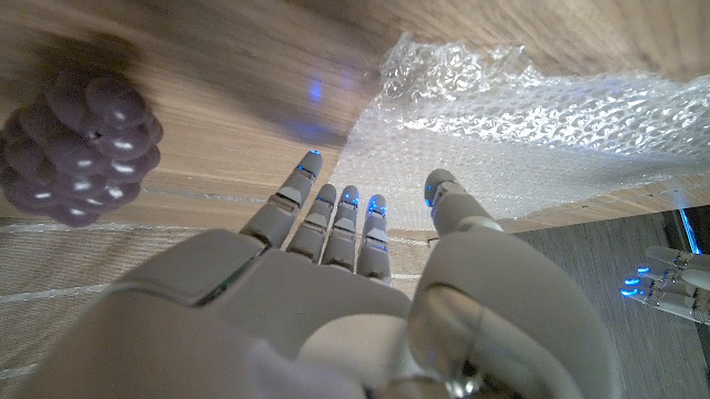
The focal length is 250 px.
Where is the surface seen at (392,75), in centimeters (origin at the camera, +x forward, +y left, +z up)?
(13.8, -1.8, 6.9)

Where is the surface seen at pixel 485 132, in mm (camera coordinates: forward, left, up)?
(199, -101, 56)

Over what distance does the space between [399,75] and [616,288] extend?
75.64 inches

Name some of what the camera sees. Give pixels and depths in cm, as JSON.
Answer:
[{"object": "knobbly purple pouch", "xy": [83, 137], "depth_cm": 11.0}, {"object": "bubble wrap", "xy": [533, 123], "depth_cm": 18.9}]

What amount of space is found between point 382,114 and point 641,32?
13.2 centimetres

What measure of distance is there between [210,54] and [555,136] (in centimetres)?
25.6

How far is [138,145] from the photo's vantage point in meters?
0.121

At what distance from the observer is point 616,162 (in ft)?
0.854

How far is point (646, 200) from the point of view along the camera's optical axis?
0.413 m

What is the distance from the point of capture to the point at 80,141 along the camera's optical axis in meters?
0.110

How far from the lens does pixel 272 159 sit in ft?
0.780

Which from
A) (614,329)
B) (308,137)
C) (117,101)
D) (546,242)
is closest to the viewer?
(117,101)

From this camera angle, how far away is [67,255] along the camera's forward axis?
0.436 metres

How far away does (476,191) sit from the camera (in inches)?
13.81

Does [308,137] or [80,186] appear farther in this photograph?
[308,137]

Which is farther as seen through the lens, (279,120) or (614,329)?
(614,329)

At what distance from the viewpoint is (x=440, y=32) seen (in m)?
0.116

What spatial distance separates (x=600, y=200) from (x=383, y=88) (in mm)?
467
